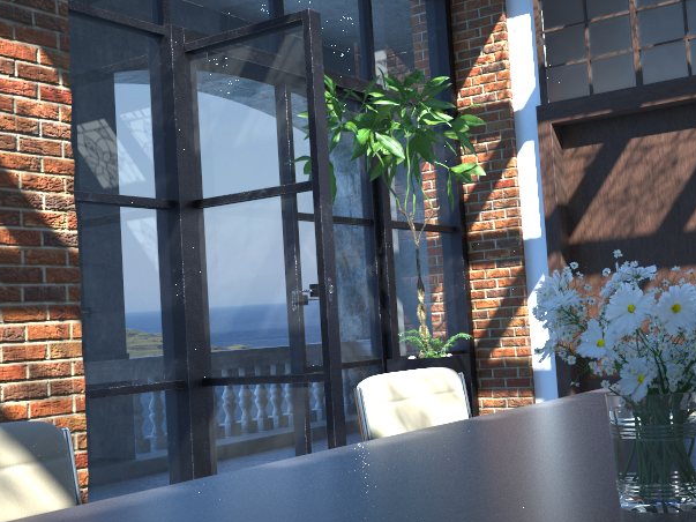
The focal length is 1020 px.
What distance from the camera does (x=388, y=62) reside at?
6.49m

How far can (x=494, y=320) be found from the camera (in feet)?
22.3

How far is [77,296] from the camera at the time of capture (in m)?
3.77

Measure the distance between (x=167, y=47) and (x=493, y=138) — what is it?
8.86 ft

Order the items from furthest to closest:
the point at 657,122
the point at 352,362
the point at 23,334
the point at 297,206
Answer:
1. the point at 657,122
2. the point at 352,362
3. the point at 297,206
4. the point at 23,334

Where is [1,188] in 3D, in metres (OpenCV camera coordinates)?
(-1.18, -0.25, 3.55)

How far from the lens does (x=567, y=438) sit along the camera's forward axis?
6.50 ft

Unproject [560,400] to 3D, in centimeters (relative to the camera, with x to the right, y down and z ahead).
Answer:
(61, 40, 291)

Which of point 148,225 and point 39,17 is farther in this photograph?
point 148,225

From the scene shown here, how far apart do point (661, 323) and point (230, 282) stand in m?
3.76

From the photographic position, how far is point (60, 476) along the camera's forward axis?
1934 millimetres

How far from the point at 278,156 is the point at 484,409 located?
2946 mm

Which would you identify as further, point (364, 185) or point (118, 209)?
point (364, 185)

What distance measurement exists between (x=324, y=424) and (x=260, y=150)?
4.14 feet

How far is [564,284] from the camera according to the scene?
130 centimetres

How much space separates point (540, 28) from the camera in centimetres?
665

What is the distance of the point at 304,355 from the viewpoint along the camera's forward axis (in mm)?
4481

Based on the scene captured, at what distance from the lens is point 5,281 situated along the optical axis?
3534 millimetres

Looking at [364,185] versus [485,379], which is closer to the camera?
[364,185]

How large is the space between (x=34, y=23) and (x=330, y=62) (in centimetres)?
250

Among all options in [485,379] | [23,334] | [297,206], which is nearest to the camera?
[23,334]

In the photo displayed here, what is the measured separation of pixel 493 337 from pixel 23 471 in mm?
5181

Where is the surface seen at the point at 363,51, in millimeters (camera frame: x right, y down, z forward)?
(94, -1285, 6267)
